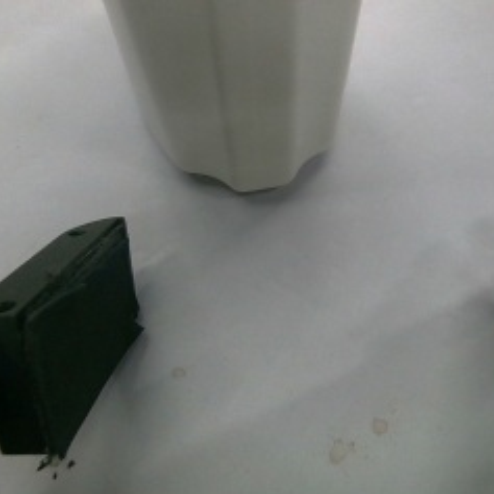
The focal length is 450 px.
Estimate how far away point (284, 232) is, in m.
0.110
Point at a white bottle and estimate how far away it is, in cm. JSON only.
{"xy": [238, 63], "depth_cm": 7.7}
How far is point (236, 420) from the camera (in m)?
0.091
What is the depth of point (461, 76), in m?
0.135
